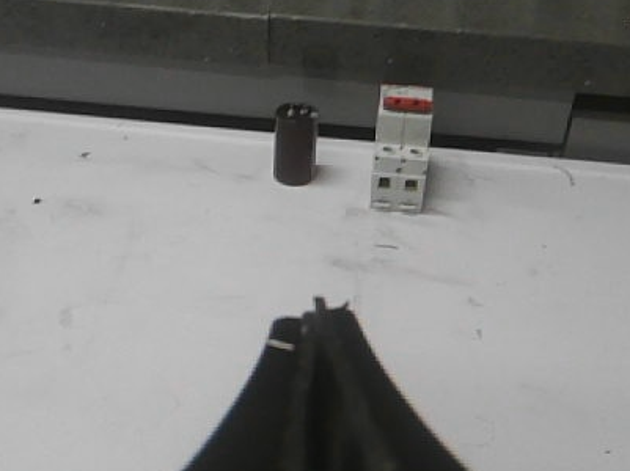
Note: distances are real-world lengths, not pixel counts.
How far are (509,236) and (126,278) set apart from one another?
0.239 metres

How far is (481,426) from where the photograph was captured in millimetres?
371

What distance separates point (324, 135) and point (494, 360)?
0.260 m

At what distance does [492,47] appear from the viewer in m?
0.530

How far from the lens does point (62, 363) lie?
0.394 meters

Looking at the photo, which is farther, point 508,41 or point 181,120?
point 181,120

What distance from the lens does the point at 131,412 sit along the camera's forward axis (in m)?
0.371

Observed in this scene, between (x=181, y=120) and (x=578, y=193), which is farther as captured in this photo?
(x=181, y=120)

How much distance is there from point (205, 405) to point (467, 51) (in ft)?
1.007

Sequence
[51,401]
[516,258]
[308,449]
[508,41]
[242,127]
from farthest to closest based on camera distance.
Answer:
[242,127] > [508,41] > [516,258] > [51,401] > [308,449]

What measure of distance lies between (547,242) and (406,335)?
13.3cm

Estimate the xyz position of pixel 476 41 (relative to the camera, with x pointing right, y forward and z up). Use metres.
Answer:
(0.112, 0.529, 0.135)

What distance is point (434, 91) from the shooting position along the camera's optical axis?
57.3 centimetres

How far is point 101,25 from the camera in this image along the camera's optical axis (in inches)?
21.92

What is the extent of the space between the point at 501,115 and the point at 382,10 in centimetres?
11.9

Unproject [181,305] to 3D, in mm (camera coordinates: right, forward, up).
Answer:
(-74, 433, -38)

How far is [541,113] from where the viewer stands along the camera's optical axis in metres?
0.569

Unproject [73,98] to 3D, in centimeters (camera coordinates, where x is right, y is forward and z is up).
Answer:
(-19.4, 61.2, 11.0)

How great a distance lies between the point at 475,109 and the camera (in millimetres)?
575

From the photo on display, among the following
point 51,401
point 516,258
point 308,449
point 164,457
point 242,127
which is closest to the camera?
point 308,449

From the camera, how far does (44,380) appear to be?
384 mm

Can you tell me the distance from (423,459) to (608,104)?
0.534m
